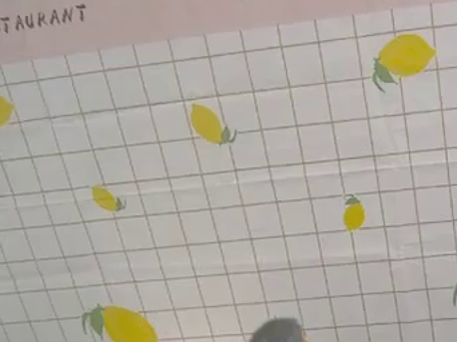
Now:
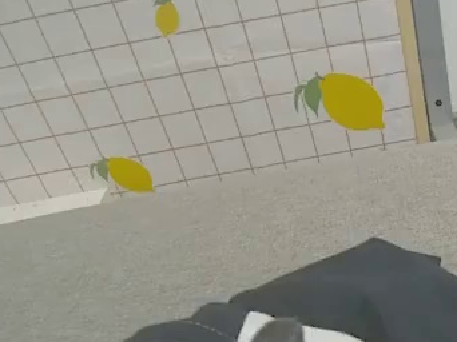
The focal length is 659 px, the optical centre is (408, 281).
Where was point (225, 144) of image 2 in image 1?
[383, 328]
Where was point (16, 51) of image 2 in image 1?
[220, 230]
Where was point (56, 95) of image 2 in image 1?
[244, 270]
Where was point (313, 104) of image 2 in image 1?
out of view
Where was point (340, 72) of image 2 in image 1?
out of view
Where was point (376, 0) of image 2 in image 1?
out of view
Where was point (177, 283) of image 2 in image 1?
out of view
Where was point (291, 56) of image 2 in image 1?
out of view
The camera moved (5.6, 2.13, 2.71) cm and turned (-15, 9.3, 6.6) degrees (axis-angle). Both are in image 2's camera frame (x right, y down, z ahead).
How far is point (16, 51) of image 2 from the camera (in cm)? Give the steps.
Match in image 1: (220, 230)
Lens distortion: too large to triangulate
Depth by eye ≈ 81.4 cm
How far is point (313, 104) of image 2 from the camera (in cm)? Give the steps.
Match in image 1: out of view, so can't triangulate
Depth by eye ≈ 89.9 cm
